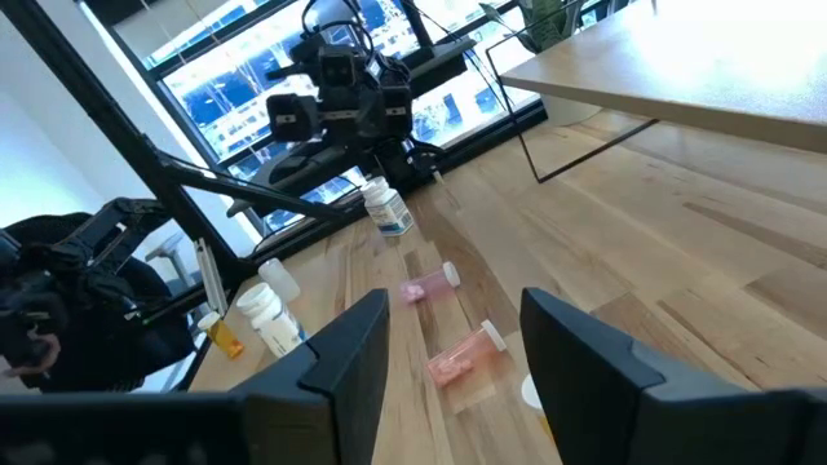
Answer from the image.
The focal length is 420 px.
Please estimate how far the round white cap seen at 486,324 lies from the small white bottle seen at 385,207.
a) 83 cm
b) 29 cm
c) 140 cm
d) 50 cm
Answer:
b) 29 cm
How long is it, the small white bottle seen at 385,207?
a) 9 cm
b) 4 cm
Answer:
a) 9 cm
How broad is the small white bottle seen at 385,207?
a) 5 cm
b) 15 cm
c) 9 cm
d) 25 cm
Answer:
a) 5 cm
